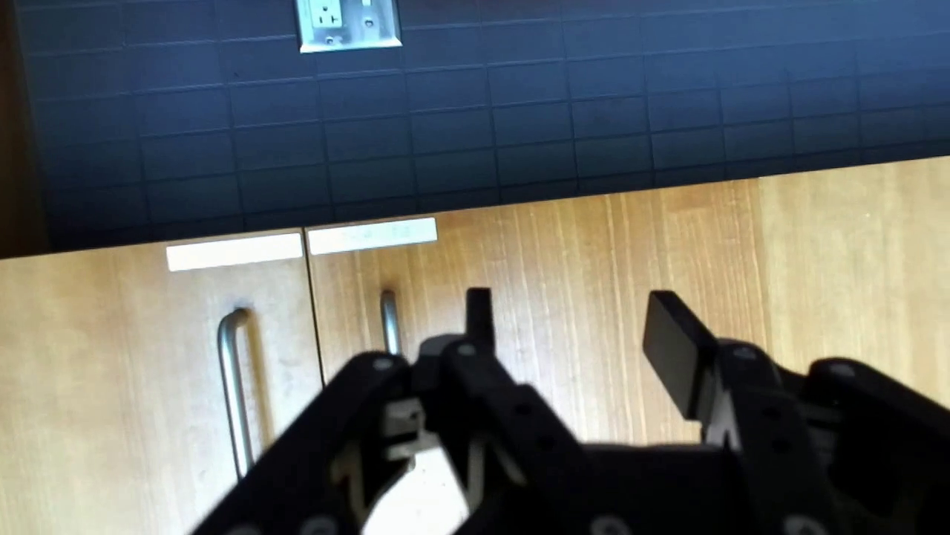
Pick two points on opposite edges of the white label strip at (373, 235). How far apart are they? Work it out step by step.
True span ≈ 7.7 cm
Endpoints: (309, 243), (436, 228)
Span in the image = √((436 − 309)² + (243 − 228)²) = 128 px
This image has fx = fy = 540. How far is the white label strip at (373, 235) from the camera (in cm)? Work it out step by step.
Depth = focal length × true span / span in the image = 540 × 7.7 / 128 = 32.5 cm
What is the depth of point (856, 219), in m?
0.384
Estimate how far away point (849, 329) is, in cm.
38.5
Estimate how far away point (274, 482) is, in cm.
8.4
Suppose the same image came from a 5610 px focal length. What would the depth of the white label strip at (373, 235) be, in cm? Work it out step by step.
Depth = focal length × true span / span in the image = 5610 × 7.7 / 128 = 337.5 cm
